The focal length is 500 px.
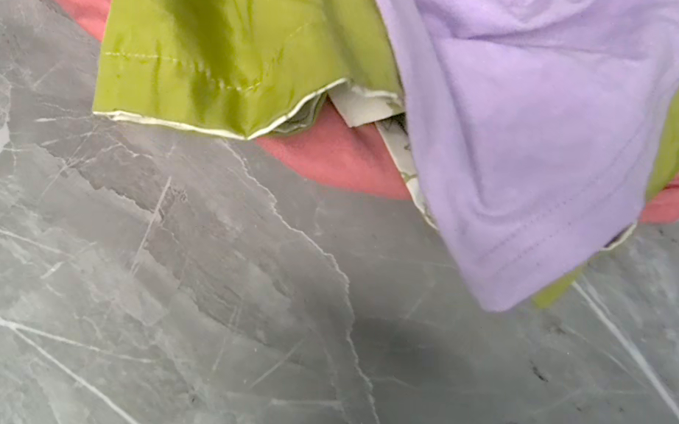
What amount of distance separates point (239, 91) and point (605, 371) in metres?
0.188

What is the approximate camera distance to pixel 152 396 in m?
0.202

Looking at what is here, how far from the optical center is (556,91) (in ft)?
0.691

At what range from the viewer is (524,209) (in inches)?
8.06

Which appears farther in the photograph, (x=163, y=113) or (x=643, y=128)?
(x=643, y=128)

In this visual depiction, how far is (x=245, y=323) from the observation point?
222 mm

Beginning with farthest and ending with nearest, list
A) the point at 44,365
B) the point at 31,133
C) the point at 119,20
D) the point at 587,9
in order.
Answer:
the point at 31,133
the point at 587,9
the point at 44,365
the point at 119,20

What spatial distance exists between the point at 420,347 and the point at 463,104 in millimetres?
98

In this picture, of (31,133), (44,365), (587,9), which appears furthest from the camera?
(31,133)

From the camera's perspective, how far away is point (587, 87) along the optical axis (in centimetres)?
21.1

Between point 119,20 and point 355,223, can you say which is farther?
point 355,223

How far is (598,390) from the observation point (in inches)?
9.28

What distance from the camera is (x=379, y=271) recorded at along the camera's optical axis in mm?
242

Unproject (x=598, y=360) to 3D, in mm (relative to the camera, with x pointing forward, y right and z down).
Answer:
(242, 105, 57)

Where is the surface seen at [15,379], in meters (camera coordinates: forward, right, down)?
(0.195, -0.138, 0.068)

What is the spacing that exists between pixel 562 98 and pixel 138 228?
0.190 metres

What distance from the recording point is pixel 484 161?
0.677ft

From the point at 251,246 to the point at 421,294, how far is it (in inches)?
3.14

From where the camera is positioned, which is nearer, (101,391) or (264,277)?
(101,391)

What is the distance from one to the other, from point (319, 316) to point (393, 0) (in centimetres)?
12.8

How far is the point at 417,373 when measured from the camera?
22.6cm

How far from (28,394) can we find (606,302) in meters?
0.255

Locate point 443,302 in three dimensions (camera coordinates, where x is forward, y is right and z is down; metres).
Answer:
(0.241, 0.044, 0.037)
